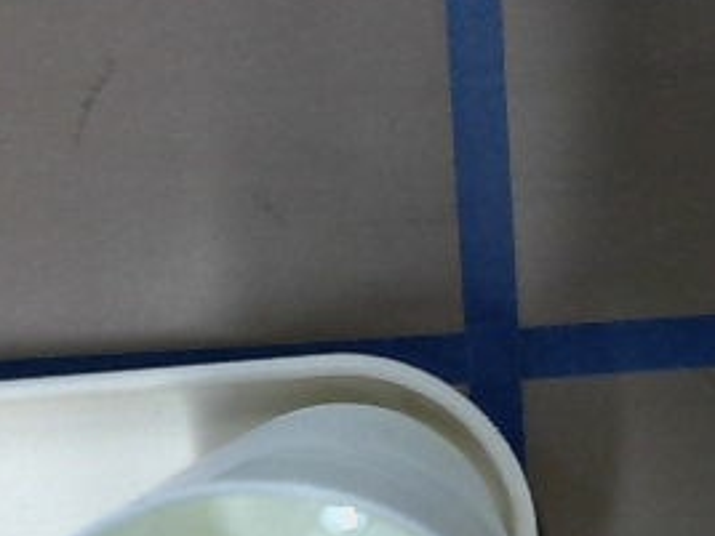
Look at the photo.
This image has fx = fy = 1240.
Point [700, 220] appears at a camera distance of 21.9 cm.
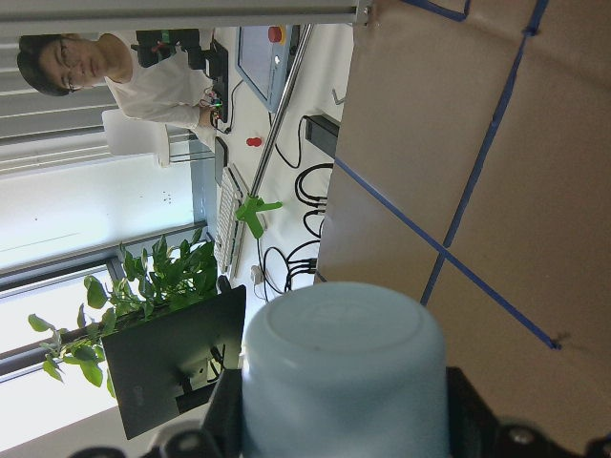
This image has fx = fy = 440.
Point [164, 350] appears at a camera distance of 98.0 cm.
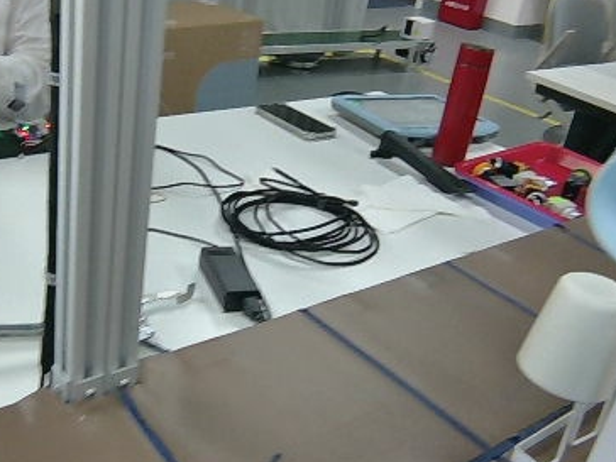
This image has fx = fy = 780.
Point [356, 373] appears at a camera distance of 61.3 cm.
